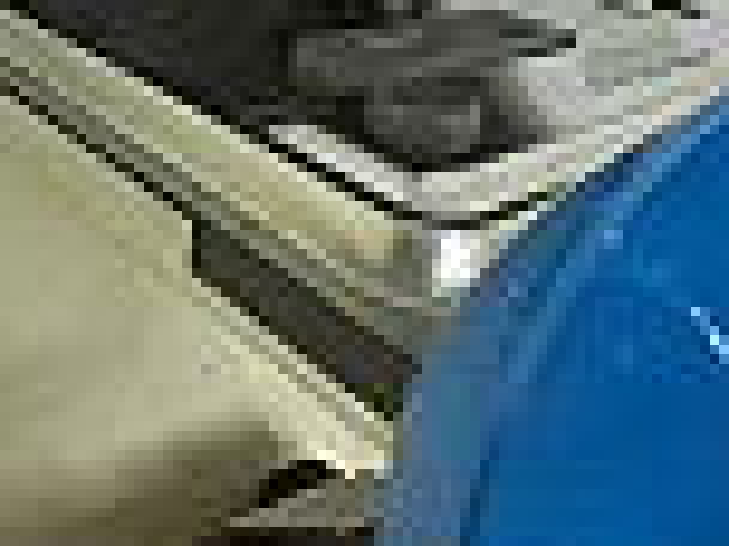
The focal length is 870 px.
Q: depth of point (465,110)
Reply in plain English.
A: The distance from the camera to point (465,110) comes out to 0.394 m.
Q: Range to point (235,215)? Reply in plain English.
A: The depth of point (235,215) is 0.400 m.
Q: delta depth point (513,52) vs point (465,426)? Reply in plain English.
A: Subtracting the depth of point (465,426) from that of point (513,52) gives 0.418 m.
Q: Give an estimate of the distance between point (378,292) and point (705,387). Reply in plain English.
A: Between point (378,292) and point (705,387), the distance is 0.156 m.
